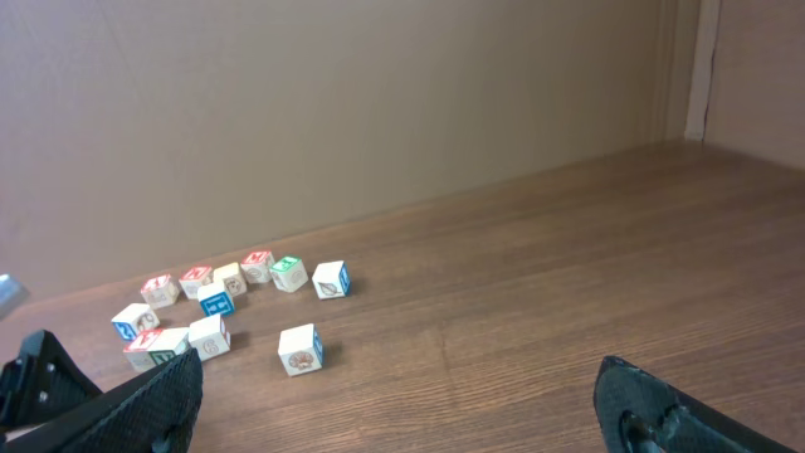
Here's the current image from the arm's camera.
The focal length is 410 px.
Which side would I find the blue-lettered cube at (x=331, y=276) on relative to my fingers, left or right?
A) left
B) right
A) left
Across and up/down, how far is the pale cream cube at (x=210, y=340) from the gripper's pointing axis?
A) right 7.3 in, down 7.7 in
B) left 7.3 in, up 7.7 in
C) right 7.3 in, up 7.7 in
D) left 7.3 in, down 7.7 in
D) left 7.3 in, down 7.7 in
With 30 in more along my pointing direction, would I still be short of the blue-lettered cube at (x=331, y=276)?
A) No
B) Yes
A) No
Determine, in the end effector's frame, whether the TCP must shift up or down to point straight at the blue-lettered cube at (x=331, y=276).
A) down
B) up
A) down
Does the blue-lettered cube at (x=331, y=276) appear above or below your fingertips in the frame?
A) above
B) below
A) above
